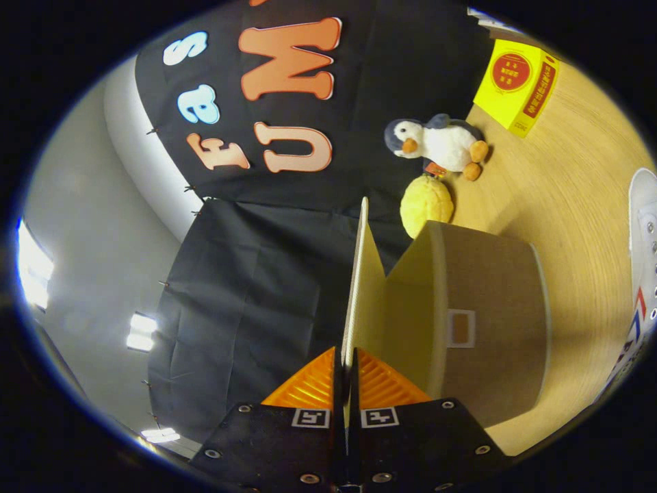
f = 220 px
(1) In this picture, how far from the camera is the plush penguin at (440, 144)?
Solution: Around 36.4cm.
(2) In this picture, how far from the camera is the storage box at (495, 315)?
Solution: Around 15.6cm.
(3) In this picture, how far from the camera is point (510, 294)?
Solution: Around 16.8cm.
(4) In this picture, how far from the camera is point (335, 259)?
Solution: Around 105.3cm.
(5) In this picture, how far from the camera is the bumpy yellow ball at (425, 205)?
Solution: Around 46.3cm.
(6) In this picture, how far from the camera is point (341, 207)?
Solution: Around 108.0cm.
